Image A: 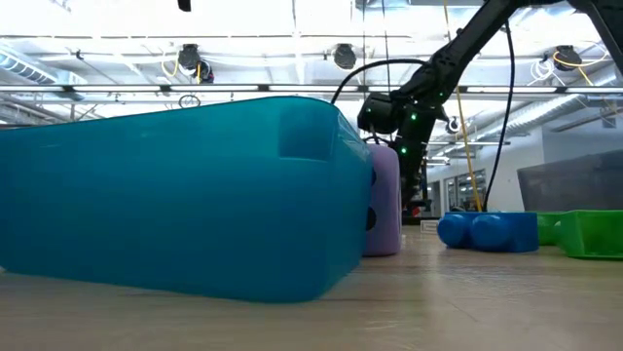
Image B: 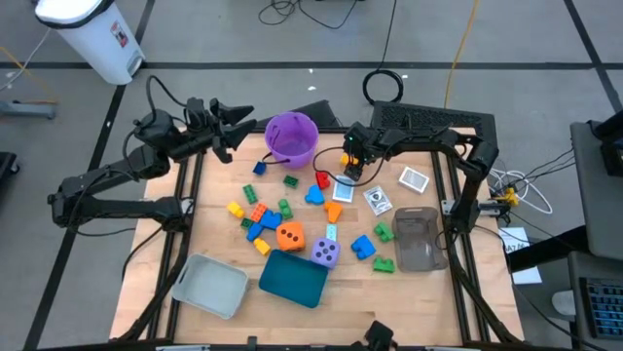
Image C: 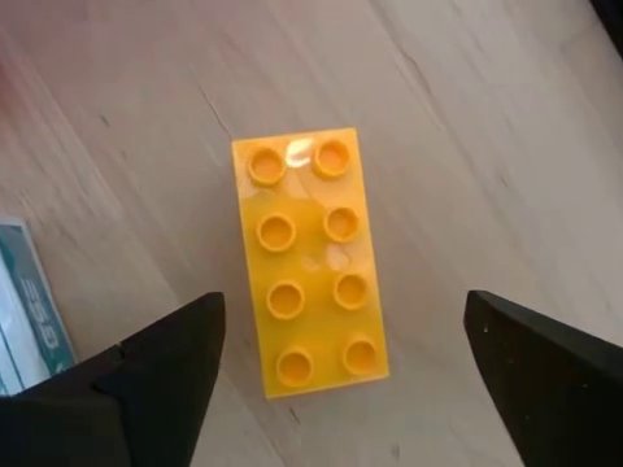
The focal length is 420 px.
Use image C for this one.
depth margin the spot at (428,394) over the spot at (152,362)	6 centimeters
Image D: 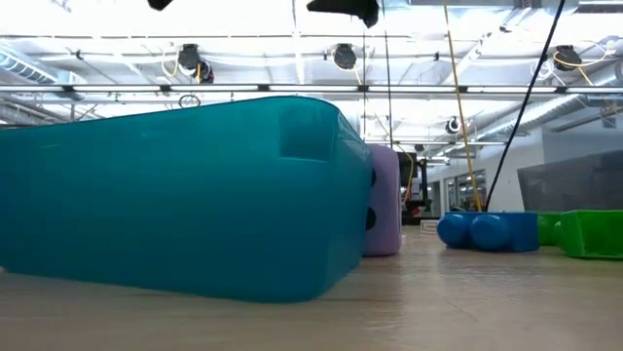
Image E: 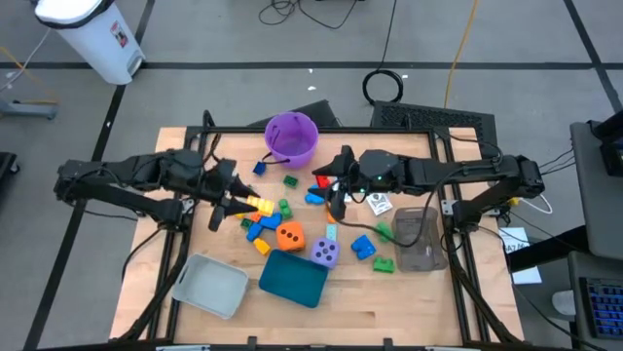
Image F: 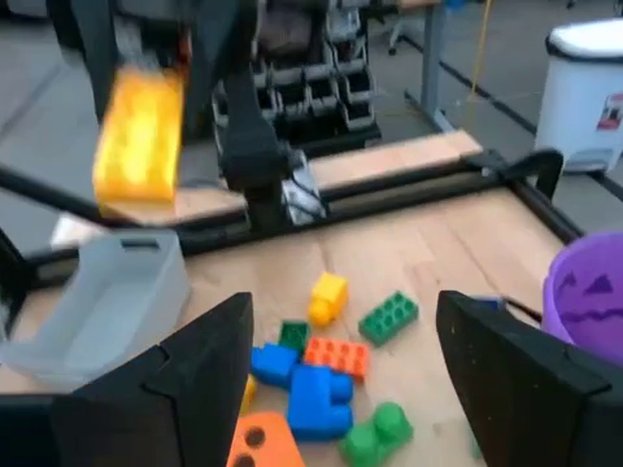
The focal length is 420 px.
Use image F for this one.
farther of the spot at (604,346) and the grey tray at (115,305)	the grey tray at (115,305)
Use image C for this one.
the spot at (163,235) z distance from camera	12 centimeters
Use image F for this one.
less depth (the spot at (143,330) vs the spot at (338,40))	the spot at (143,330)
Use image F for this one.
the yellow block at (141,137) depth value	17 centimeters
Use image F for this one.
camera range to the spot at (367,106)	228 centimeters
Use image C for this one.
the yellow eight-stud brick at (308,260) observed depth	10 centimeters
